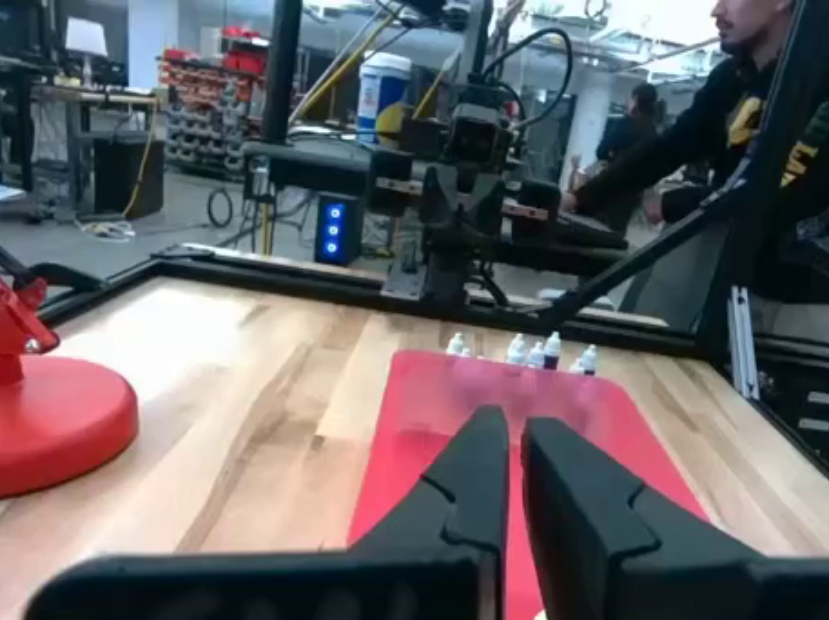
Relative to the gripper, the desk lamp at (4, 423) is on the left.
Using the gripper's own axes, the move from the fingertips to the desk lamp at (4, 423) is 28.8 cm to the left, 11.5 cm down and 21.0 cm forward.
